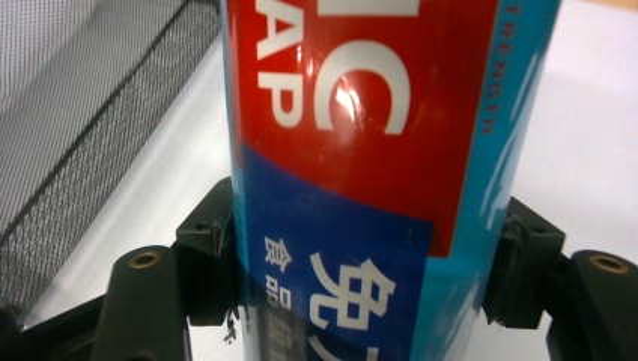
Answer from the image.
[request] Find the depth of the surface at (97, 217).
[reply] around 9.7 inches
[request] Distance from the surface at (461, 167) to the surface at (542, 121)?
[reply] around 9.6 inches
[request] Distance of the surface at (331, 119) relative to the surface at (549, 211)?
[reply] around 9.0 inches
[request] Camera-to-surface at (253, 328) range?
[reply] around 3.0 inches
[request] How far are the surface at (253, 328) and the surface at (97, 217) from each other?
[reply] around 9.0 inches
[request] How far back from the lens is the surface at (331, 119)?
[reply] around 2.0 inches
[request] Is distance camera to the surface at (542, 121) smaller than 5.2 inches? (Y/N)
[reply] N
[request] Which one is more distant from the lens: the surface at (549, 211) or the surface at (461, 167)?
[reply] the surface at (549, 211)
